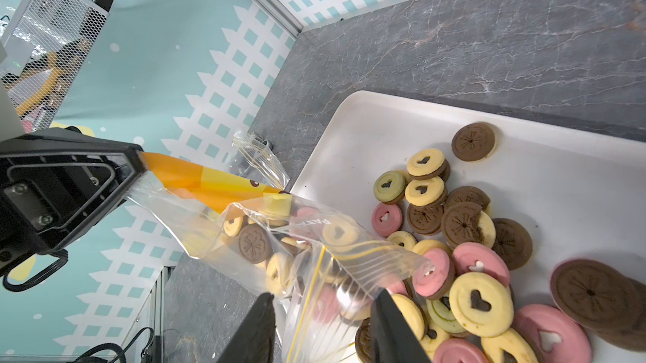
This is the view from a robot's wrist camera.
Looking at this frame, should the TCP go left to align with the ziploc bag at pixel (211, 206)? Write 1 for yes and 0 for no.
1
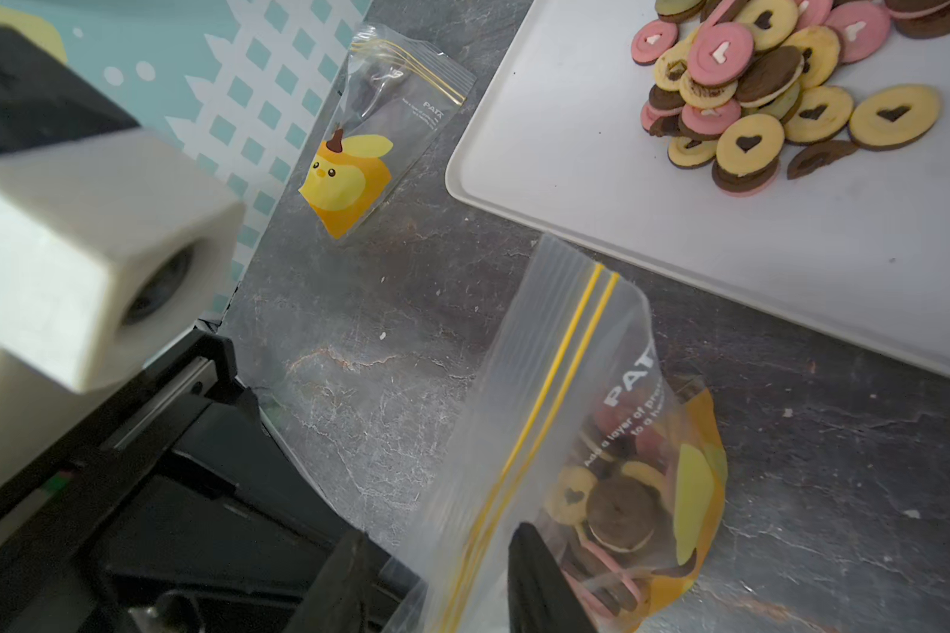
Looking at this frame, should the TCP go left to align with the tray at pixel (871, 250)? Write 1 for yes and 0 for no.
0
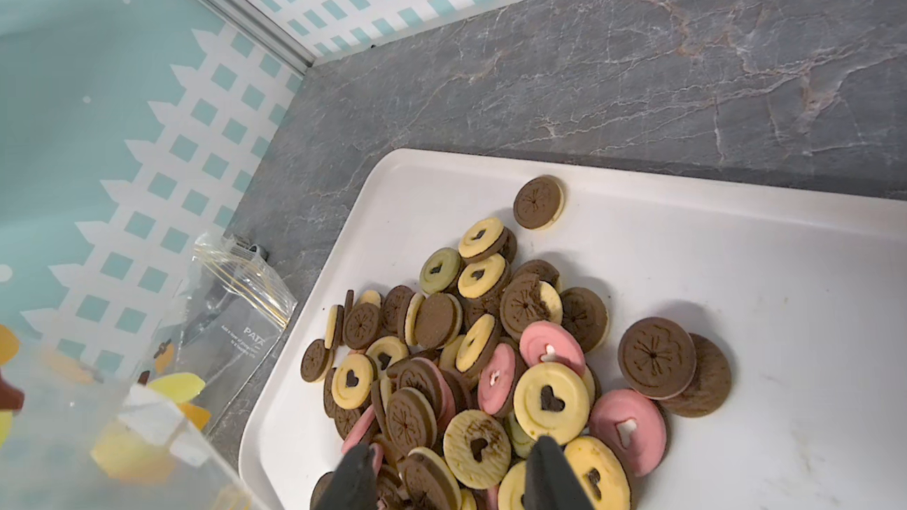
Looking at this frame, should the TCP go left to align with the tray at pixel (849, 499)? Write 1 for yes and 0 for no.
0
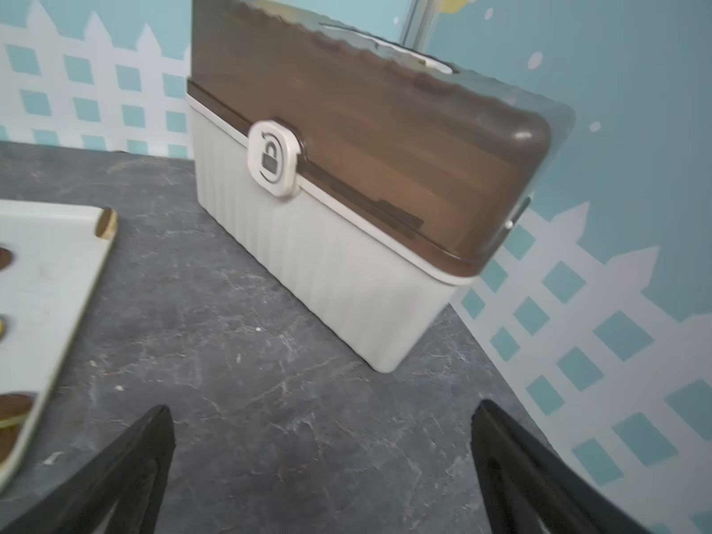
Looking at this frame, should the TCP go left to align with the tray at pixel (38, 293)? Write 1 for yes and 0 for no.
1
